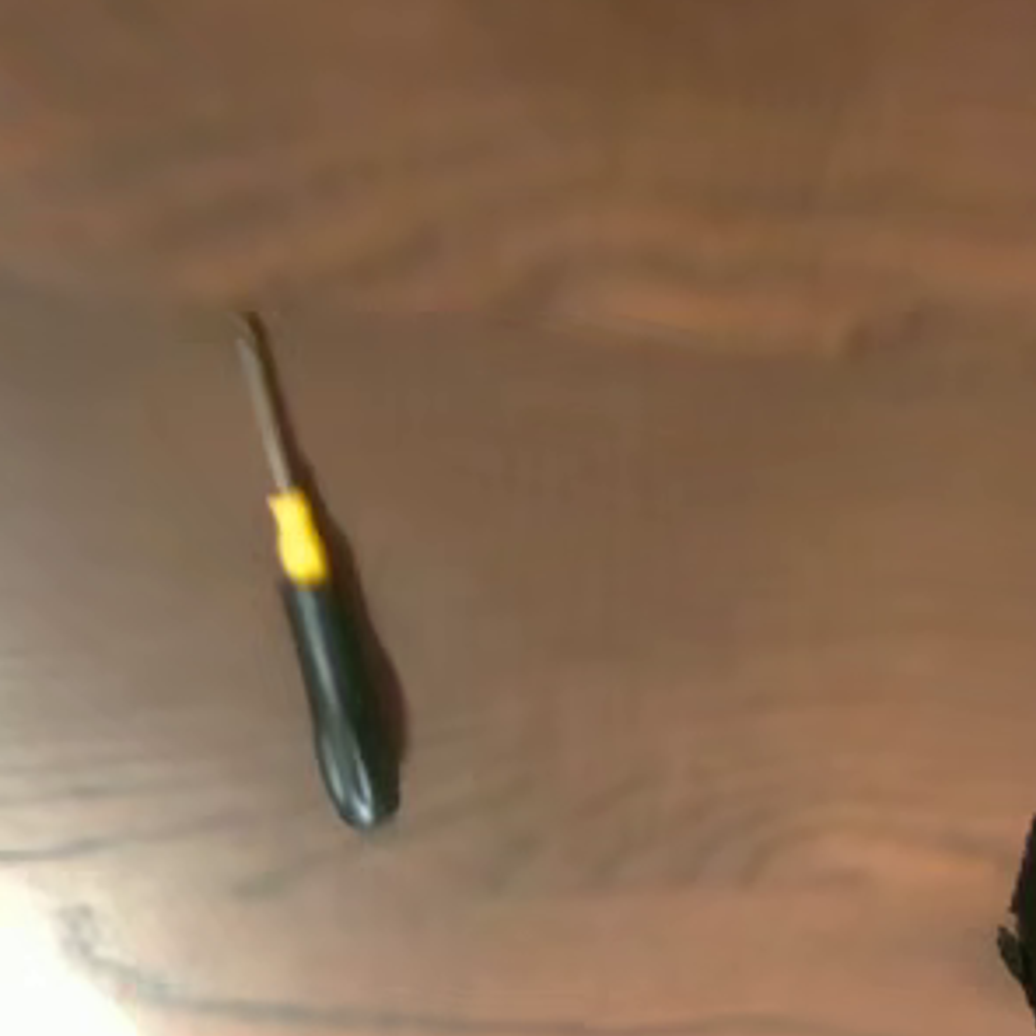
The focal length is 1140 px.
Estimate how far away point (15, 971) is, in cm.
33.0
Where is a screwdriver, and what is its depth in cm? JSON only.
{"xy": [337, 680], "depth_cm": 32.1}
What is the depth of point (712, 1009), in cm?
38.1
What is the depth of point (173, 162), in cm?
30.5
